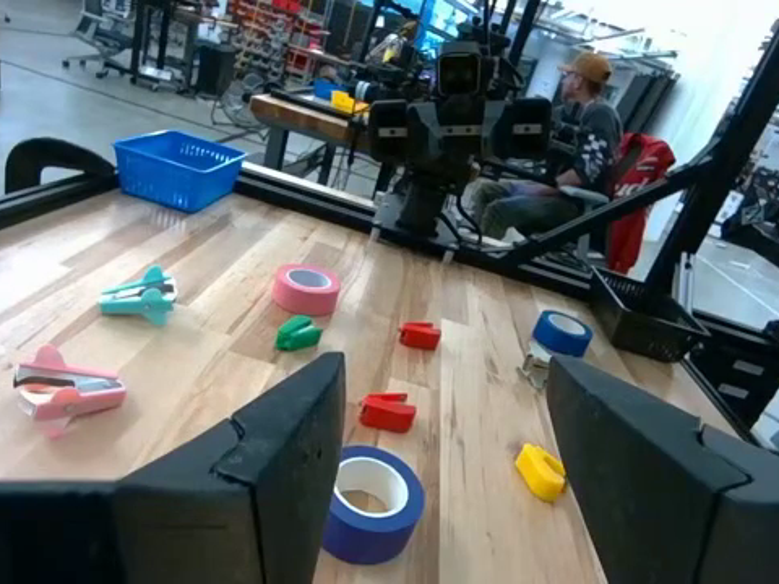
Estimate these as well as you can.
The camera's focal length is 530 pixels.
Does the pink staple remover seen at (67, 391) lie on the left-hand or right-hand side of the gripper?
Left, I think.
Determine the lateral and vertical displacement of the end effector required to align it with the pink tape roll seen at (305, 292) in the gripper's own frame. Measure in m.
Aligning the claw with the pink tape roll seen at (305, 292) in the end effector's frame takes 0.105 m to the left and 0.110 m down.
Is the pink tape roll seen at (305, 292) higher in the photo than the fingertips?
Yes.
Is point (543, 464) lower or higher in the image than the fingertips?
Point (543, 464) is lower in the image.
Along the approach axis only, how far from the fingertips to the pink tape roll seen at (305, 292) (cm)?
I'd say 37.2 cm.
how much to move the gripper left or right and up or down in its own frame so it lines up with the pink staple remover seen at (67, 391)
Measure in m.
Aligning the claw with the pink staple remover seen at (67, 391) in the tool frame takes 0.207 m to the left and 0.100 m down.
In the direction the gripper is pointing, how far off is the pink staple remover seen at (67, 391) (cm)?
16.9 cm in the pointing direction.
